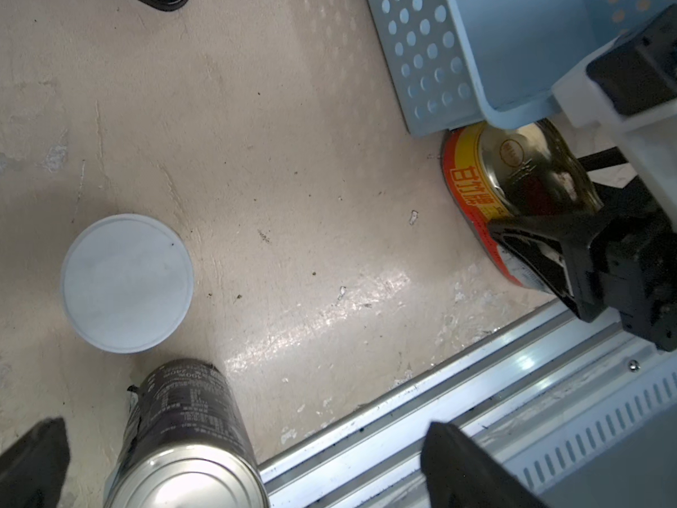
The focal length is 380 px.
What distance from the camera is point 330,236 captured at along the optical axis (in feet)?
0.946

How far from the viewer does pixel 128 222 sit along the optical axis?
0.554 feet

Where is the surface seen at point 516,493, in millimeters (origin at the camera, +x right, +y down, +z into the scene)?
(31, 41, 84)

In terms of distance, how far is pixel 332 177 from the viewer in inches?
11.26

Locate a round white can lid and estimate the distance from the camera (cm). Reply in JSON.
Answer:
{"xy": [129, 281], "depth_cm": 16.9}

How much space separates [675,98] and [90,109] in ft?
0.988

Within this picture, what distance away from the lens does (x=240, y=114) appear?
256 millimetres

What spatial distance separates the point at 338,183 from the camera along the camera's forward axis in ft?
0.946

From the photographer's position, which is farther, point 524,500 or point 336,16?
point 336,16

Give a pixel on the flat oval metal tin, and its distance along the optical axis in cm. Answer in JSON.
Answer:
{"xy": [510, 179], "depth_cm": 29.6}

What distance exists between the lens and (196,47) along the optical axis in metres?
0.242

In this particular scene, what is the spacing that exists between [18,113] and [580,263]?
0.352 meters

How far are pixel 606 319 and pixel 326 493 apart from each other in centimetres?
27.4

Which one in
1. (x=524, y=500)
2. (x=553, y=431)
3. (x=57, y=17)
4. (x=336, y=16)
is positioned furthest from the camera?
(x=553, y=431)

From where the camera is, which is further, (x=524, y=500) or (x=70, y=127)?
(x=70, y=127)

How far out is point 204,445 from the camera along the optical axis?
0.159m

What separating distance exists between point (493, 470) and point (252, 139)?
0.748ft

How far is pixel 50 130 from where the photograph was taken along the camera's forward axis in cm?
20.8

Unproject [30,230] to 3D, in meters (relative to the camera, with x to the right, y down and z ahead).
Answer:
(-0.199, -0.014, 0.207)
